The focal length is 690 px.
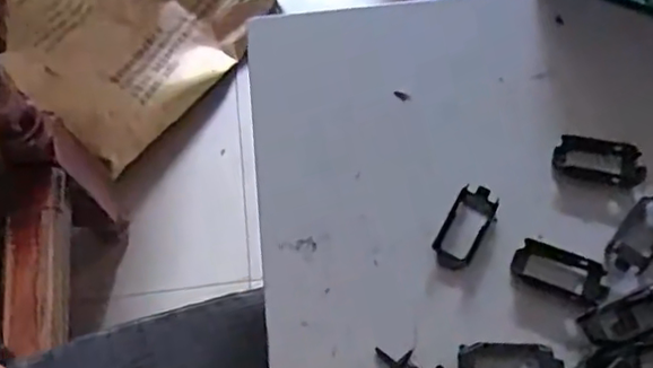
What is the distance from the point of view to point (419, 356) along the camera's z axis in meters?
0.35

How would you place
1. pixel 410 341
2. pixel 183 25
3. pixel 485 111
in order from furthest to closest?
pixel 183 25, pixel 485 111, pixel 410 341

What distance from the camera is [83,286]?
38.36 inches

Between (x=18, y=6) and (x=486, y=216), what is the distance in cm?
72.1

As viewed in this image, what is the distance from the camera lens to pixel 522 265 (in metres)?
0.37

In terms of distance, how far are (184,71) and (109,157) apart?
18.4cm

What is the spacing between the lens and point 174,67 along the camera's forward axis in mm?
1052

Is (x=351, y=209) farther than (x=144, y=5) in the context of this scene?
No

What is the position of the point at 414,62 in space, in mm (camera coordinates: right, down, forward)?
(55, -76, 430)

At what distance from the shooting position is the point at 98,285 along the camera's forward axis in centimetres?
98.2

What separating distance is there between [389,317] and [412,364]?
0.089 feet

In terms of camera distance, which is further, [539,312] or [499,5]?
[499,5]

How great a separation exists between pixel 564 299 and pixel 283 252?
0.502 feet

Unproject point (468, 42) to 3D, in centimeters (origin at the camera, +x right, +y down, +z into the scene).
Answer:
(9.0, -9.0, 43.4)

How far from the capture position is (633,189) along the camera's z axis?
1.261 feet

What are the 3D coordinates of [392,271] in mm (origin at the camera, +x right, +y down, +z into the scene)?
(36, 48, 375)

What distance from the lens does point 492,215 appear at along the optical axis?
381 mm

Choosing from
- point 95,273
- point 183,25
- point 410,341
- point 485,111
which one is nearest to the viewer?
point 410,341

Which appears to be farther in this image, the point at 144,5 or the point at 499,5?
the point at 144,5

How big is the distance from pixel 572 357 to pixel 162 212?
758 millimetres

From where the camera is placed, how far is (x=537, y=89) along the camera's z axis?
1.375ft

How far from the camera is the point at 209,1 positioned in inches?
43.50

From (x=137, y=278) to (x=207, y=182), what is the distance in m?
0.17
